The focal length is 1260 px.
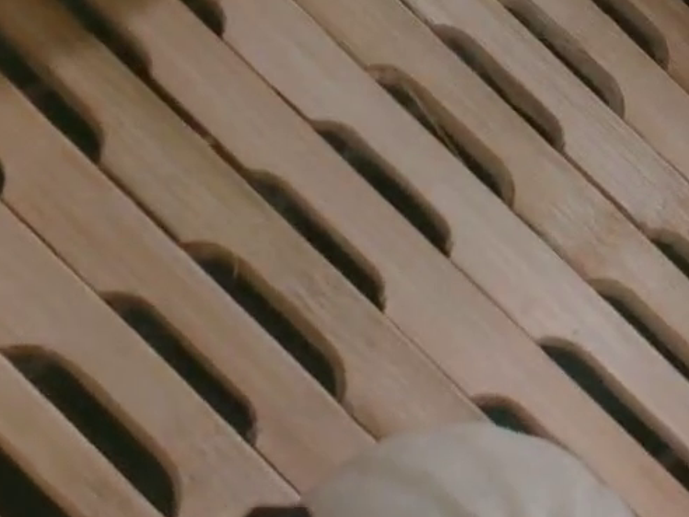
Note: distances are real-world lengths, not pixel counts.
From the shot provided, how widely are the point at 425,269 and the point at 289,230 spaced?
0.020 m

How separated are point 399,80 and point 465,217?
0.98 inches

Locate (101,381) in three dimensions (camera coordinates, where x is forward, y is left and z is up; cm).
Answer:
(16.6, 3.0, -1.6)

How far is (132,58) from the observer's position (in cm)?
18.8

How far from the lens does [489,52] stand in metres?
0.196

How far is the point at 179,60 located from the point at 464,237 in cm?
4.8

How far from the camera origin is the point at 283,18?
0.191 m

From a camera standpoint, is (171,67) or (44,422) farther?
(171,67)

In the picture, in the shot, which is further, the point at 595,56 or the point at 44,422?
the point at 595,56

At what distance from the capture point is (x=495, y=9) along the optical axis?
19.9cm

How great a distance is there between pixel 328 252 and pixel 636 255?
0.047m

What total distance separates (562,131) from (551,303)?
29 mm

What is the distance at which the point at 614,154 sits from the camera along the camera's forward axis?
0.634ft

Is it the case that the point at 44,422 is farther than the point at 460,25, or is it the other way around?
the point at 460,25

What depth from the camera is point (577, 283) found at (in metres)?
0.184

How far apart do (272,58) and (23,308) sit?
51mm

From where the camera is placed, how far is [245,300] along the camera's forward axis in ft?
0.580

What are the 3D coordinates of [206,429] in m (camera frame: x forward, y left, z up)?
(0.165, 0.017, -0.022)

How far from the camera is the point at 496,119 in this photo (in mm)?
191

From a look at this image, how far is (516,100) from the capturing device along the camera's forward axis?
19.7cm

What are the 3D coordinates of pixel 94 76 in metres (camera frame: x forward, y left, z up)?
(0.182, 0.034, 0.025)
